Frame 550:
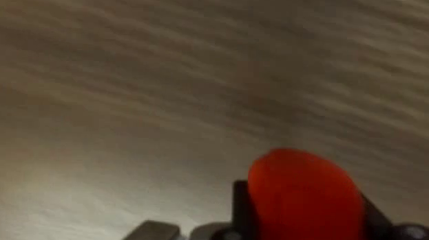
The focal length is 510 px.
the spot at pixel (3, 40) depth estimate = 181 mm
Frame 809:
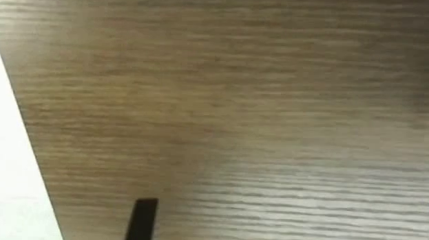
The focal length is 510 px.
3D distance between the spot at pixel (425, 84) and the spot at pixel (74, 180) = 151 mm
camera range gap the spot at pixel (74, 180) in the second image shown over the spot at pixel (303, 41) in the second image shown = 61 mm
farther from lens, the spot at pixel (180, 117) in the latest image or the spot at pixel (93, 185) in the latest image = the spot at pixel (93, 185) in the latest image
